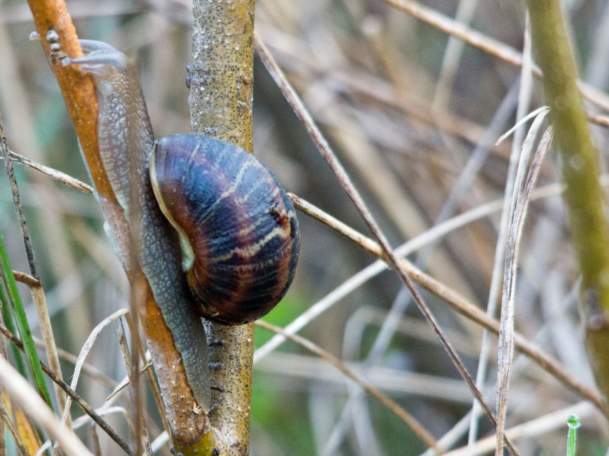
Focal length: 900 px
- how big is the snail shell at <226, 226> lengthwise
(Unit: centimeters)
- Roughly 3.2 centimetres at its longest.
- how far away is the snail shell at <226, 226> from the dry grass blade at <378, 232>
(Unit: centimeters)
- About 2.5 centimetres.
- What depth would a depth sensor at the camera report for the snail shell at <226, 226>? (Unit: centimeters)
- Its depth is about 14.6 centimetres.
